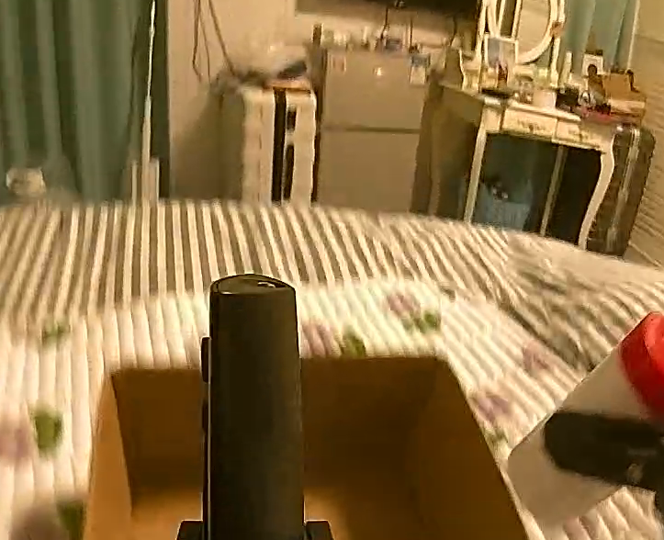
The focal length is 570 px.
Q1. distance from camera to the spot at (184, 141) (m)?
A1. Looks like 2.29 m.

Q2. How far into the scene is the spot at (151, 515), counting from the camera (m)?
A2. It's 0.34 m away.

Q3. Please report the distance between the lens and the spot at (433, 200). [m]
A3. The depth is 2.54 m.

